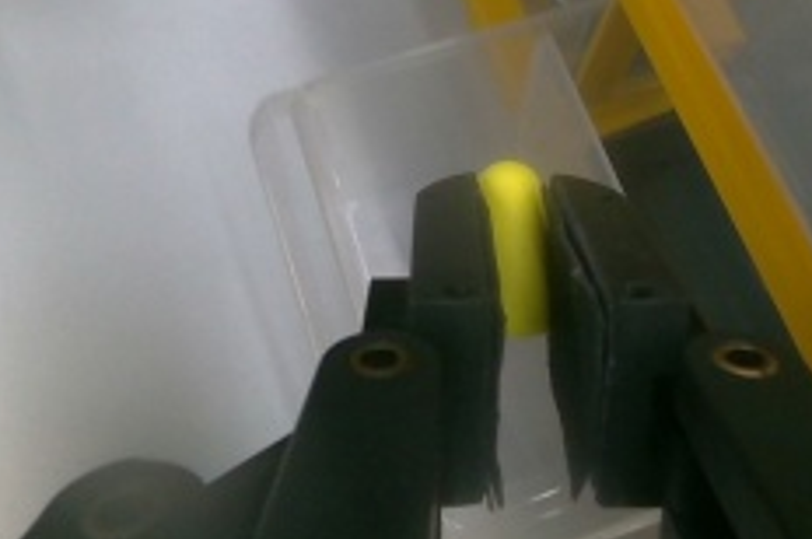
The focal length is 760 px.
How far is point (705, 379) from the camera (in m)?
0.064
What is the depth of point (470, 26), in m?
0.304
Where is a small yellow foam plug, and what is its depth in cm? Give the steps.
Position in the image: (505, 183)
Edges: (507, 161), (532, 334)
Apparent span = sqrt((532 - 507)^2 + (334 - 161)^2) = 175 px
True span ≈ 2.1 cm
Depth = focal length * true span / apparent span = 760 * 2.1 / 175 = 9.1 cm
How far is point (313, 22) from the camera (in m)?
0.306
